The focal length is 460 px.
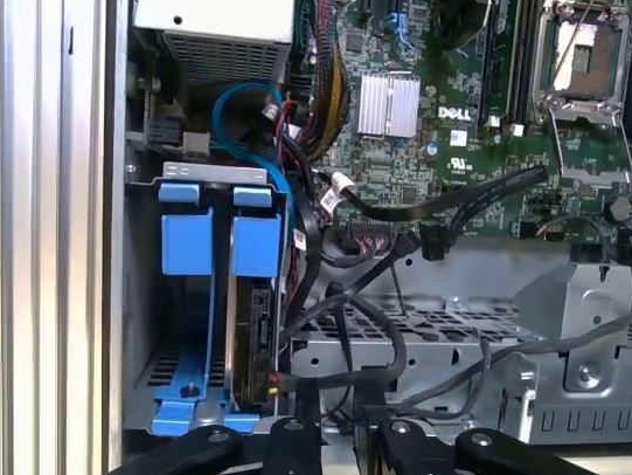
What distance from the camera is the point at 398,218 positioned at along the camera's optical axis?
1.139ft

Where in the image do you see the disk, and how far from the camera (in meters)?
(255, 325), 0.213 meters

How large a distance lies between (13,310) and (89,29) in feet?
0.694

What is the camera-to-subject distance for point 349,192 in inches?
9.99

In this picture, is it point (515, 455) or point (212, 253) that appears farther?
point (212, 253)

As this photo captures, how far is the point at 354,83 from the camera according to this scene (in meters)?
0.341

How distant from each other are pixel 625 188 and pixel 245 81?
330mm

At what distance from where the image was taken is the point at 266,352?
0.213 metres

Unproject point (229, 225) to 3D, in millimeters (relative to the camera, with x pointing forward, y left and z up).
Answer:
(215, 40, 6)

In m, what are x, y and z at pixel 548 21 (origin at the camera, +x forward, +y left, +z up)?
(0.361, -0.177, 0.164)

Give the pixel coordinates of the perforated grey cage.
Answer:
(440,332)

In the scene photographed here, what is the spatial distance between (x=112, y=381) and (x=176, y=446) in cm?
10.4

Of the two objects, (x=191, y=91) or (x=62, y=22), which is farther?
(x=62, y=22)

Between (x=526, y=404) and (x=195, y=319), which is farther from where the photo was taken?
(x=195, y=319)

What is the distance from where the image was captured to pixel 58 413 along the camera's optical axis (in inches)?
13.49

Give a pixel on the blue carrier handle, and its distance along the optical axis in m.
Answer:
(256, 243), 0.204 m

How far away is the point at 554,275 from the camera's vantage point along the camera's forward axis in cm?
31.1

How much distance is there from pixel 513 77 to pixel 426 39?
7.2 centimetres

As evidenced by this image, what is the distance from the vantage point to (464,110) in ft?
1.172

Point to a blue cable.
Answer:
(217, 117)

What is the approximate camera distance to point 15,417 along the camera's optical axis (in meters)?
0.337
